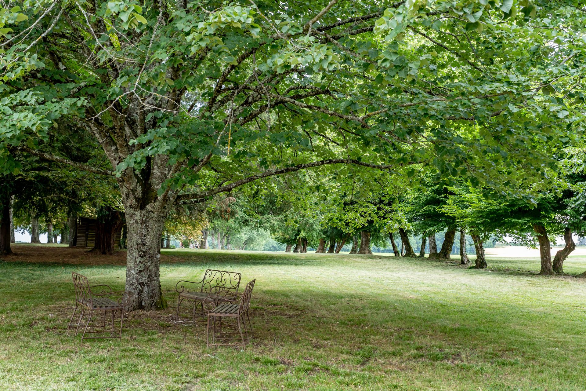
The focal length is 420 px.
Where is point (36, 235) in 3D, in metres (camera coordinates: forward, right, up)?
(38.53, -23.72, -3.69)

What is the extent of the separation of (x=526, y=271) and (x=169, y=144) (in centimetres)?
2181

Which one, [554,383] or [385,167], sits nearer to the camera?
[554,383]

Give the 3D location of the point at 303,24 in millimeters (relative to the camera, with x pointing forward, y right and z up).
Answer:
(6277, 163, 2580)

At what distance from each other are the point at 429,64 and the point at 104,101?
5.13m

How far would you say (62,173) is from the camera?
12.5 m

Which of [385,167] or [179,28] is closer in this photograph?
[179,28]

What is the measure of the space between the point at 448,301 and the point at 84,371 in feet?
31.9

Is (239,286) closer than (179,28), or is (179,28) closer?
(179,28)

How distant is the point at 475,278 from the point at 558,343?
11.8 m

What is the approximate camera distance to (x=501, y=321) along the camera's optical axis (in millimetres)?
9102

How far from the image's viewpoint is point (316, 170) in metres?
10.2

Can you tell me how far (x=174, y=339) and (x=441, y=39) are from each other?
7.07 meters

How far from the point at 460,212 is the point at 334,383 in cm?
1838

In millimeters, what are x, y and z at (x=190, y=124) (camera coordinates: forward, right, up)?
(6262, -1536, 1063)

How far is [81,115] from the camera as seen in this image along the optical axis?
599 cm

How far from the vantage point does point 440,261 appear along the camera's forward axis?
2900cm

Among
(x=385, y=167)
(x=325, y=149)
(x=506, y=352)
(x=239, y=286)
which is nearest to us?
(x=506, y=352)

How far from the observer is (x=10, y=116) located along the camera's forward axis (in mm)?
5281

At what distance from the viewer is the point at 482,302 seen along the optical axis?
11.8m

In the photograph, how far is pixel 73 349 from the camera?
5812mm

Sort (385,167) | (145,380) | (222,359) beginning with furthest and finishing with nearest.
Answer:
(385,167) > (222,359) > (145,380)

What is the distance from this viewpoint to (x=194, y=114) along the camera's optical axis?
10297 millimetres
